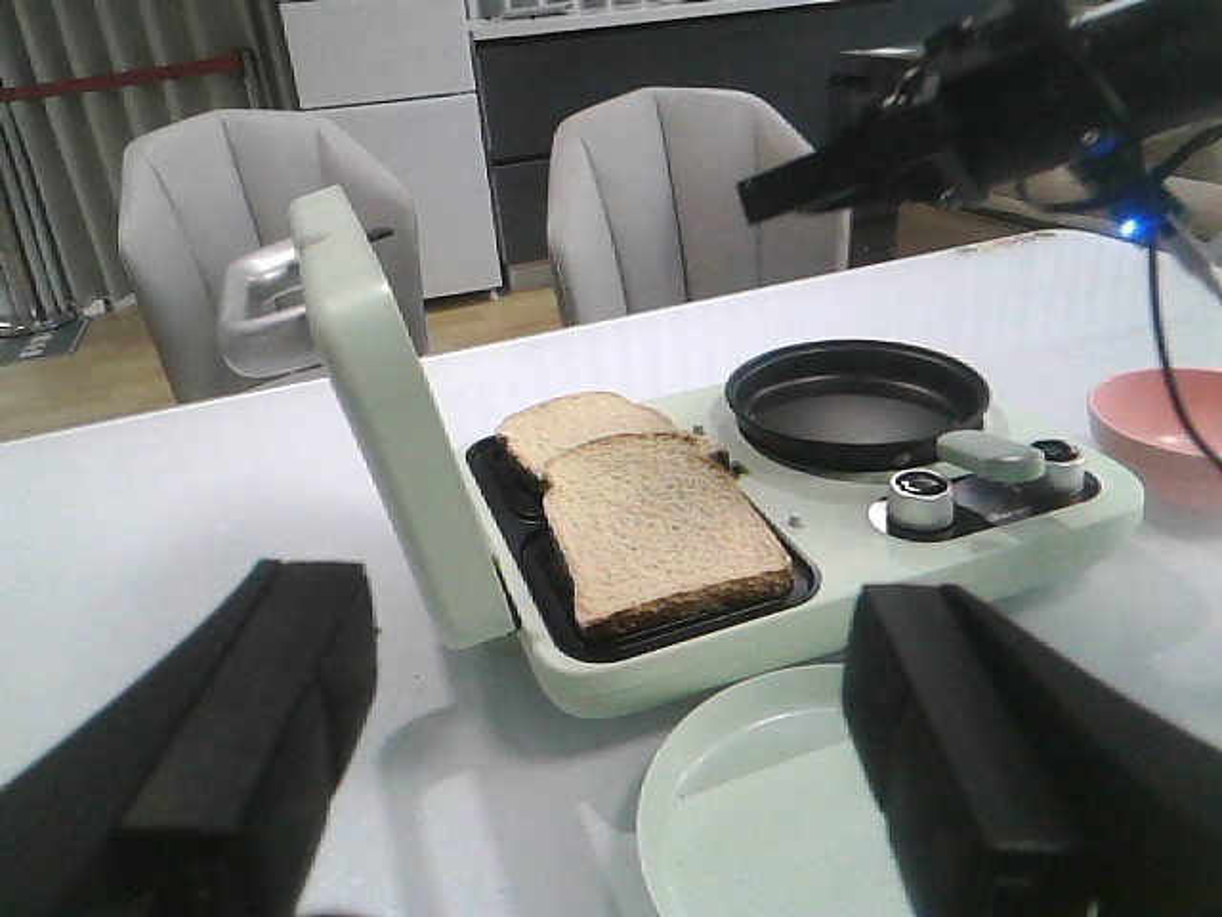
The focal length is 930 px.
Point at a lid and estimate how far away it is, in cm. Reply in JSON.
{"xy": [379, 381], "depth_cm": 32.7}
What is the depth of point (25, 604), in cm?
60.1
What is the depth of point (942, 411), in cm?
61.3
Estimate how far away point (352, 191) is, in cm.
166.1
